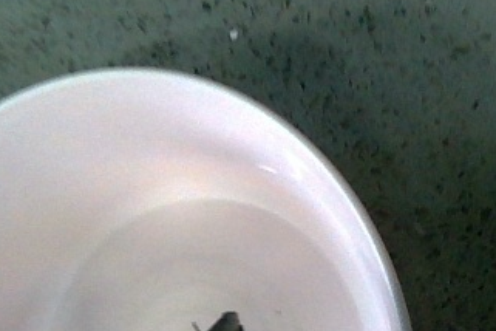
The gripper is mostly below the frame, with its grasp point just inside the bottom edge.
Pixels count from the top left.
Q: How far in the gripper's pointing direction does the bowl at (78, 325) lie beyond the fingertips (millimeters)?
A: ~38 millimeters
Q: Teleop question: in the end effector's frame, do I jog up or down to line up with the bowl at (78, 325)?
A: Down
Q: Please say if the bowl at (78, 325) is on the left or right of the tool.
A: Left
